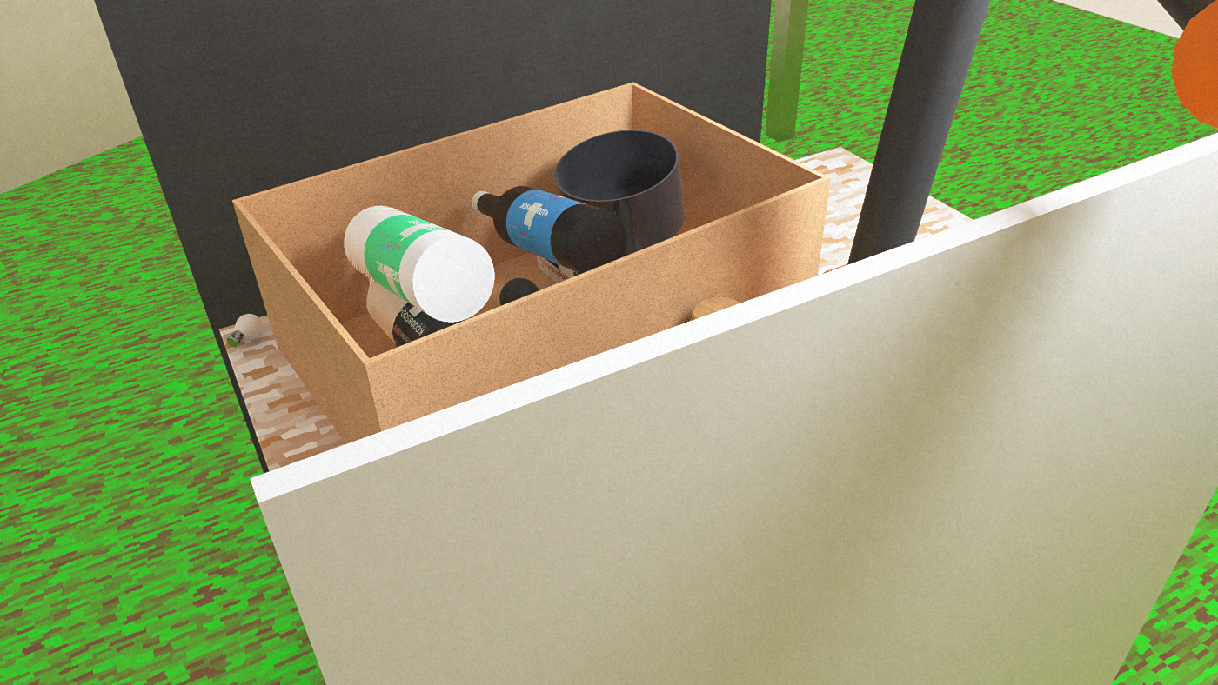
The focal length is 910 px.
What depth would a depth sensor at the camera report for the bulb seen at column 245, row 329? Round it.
121 cm
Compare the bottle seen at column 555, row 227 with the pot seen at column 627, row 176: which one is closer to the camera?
the bottle
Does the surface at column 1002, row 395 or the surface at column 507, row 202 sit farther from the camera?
the surface at column 507, row 202
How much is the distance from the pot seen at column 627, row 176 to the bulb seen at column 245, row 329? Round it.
57 cm
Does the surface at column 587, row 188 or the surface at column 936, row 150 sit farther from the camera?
the surface at column 587, row 188
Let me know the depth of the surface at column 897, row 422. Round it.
73 cm
